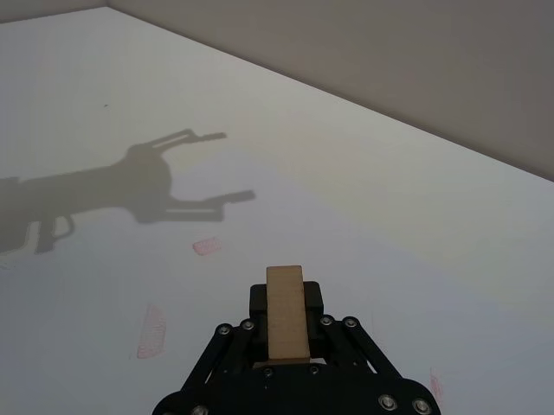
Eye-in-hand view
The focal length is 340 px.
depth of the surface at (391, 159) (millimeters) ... 303
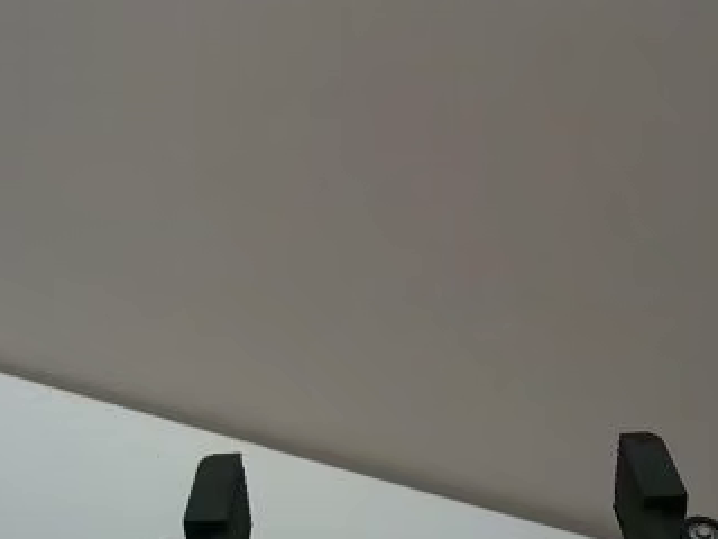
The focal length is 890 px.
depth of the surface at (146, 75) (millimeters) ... 451
